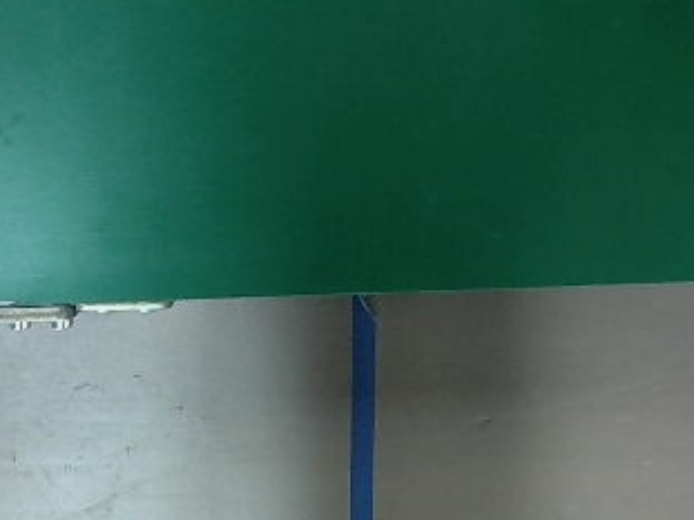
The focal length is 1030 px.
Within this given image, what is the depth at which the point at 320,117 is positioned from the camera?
14.04 inches

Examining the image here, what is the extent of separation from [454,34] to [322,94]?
4.8cm

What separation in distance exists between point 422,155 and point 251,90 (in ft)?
0.204

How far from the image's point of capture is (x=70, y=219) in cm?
35.3

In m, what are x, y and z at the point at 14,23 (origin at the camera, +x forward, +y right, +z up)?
(0.344, -0.109, 0.078)

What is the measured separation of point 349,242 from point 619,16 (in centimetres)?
11.6

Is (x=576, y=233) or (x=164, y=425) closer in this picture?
(x=576, y=233)

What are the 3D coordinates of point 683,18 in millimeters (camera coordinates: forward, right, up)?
(364, 112, 80)

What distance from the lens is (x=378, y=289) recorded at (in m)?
0.364

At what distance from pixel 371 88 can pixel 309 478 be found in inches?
7.01

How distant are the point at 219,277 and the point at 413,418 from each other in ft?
0.425

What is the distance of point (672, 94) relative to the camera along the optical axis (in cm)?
36.6

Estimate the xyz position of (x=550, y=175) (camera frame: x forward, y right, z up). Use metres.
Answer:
(0.365, 0.069, 0.029)

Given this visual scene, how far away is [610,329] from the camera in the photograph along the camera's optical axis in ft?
1.469

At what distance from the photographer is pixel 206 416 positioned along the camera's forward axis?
0.438 meters

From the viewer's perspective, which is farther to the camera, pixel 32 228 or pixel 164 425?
pixel 164 425

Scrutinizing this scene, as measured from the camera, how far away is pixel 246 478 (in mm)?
443

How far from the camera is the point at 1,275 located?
35.3cm

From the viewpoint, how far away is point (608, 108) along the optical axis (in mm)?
365

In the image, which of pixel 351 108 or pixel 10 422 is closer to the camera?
pixel 351 108

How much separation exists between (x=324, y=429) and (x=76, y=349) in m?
0.111
